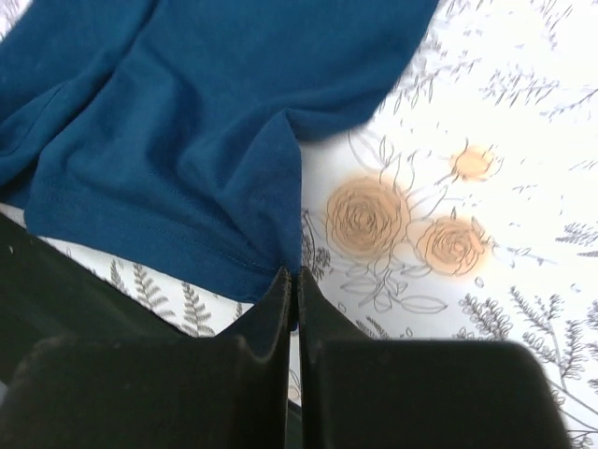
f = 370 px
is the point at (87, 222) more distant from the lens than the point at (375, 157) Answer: Yes
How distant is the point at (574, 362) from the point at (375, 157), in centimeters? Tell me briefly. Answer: Close to 12.5 cm.
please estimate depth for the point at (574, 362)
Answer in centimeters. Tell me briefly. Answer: The depth is 15.7 cm.
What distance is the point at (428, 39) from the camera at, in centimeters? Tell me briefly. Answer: It's about 16.1 cm away.
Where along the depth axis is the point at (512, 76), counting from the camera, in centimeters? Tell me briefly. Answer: Roughly 15.3 cm from the viewpoint.
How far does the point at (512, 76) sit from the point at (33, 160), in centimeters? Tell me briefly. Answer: 26.3 cm
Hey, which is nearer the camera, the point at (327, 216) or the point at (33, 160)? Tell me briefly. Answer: That's the point at (327, 216).
